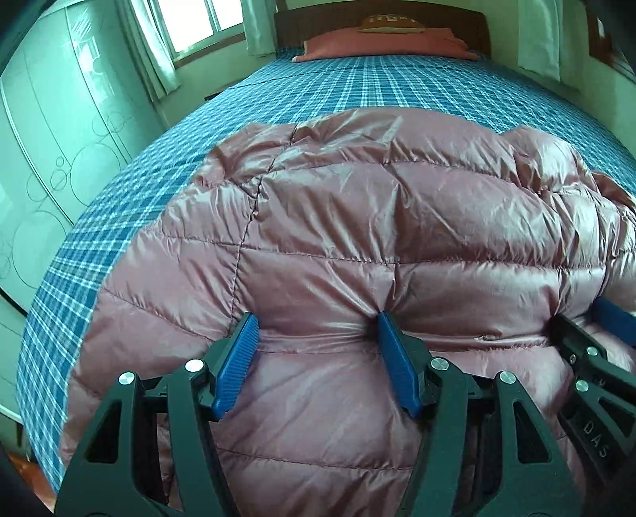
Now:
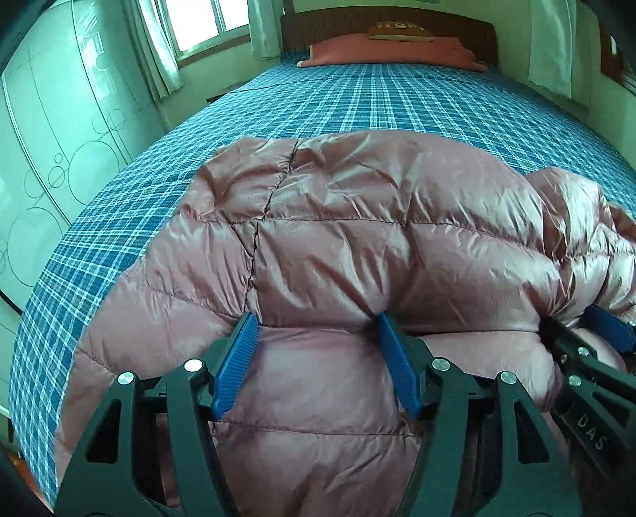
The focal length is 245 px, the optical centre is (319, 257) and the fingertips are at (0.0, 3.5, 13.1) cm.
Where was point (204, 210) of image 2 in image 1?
[215, 180]
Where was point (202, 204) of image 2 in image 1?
[214, 175]
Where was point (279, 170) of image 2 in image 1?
[281, 145]
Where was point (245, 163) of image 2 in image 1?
[252, 141]
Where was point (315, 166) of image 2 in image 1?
[310, 139]
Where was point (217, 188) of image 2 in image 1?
[227, 163]
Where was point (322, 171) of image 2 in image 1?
[316, 142]
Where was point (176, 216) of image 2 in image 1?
[189, 185]
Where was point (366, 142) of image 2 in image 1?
[353, 116]
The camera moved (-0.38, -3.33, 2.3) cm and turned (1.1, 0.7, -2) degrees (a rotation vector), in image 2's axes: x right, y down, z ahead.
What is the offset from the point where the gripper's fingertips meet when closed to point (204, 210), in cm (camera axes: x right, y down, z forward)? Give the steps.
In image 1: (215, 180)
Lens distortion: too large to triangulate
Estimated depth ≈ 14.0 cm
Right of the camera ≈ -7.3 cm
Down from the camera ≈ -3.0 cm
From the fingertips = (right, down, depth) − fingertips = (-7.3, -3.0, 14.0) − (0.0, 3.5, 13.1) = (-7.3, -6.5, 0.9) cm
Is that point where the fingertips would close? no
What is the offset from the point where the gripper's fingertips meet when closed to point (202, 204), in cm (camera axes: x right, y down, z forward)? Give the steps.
In image 1: (214, 175)
Lens distortion: too large to triangulate
Estimated depth ≈ 14.3 cm
Right of the camera ≈ -7.5 cm
Down from the camera ≈ -3.5 cm
From the fingertips = (right, down, depth) − fingertips = (-7.5, -3.5, 14.3) − (0.0, 3.5, 13.1) = (-7.5, -7.0, 1.2) cm
Is that point where the fingertips would close? no
